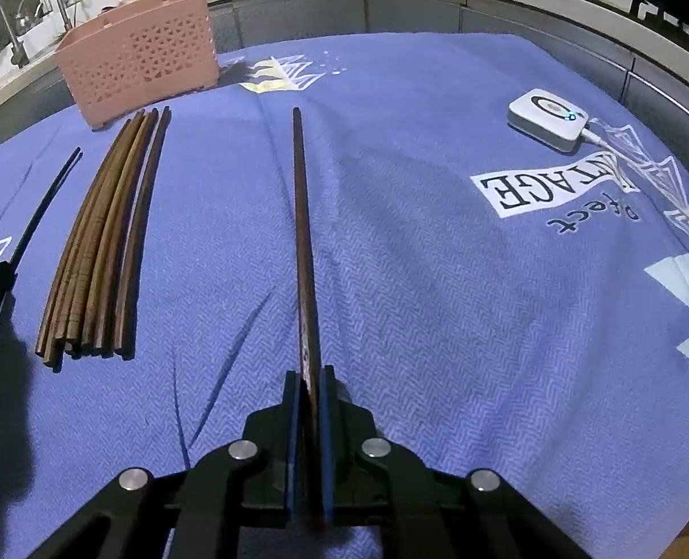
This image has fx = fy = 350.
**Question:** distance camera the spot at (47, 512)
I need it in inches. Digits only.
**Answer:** 2.9

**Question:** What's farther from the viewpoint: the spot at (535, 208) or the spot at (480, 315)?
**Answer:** spot at (535, 208)

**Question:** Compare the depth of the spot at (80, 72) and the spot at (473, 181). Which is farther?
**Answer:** spot at (80, 72)

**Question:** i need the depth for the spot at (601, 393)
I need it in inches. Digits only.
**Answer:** 3.9

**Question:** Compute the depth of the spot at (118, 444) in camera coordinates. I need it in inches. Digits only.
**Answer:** 3.8

